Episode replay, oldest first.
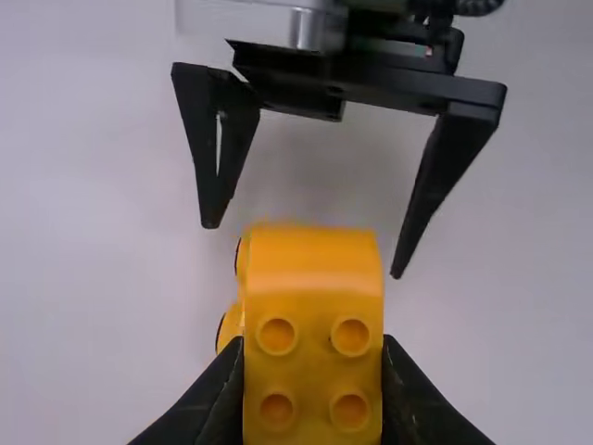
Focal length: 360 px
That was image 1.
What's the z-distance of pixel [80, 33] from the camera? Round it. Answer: 0.33 metres
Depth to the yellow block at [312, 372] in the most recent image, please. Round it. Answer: 0.08 metres
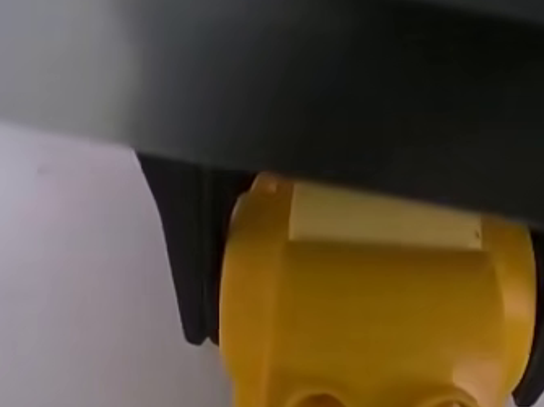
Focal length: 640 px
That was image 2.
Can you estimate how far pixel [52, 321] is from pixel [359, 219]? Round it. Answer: 0.08 metres
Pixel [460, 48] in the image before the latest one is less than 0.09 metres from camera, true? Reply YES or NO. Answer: NO
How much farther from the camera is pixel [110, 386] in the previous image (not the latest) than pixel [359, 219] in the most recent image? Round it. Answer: 0.12 metres
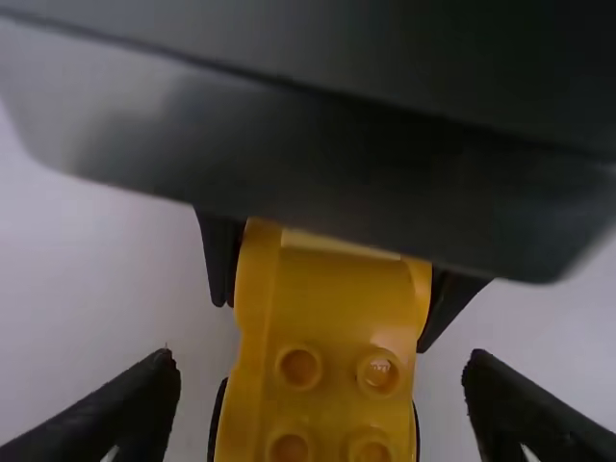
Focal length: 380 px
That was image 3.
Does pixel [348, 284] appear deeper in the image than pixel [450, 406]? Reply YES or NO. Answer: NO
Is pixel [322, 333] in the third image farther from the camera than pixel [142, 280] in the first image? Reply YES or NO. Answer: NO
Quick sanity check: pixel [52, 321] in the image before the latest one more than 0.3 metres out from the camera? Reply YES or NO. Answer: NO
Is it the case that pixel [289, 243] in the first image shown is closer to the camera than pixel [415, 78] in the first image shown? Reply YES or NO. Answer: YES
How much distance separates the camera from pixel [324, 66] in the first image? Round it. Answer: 0.14 metres
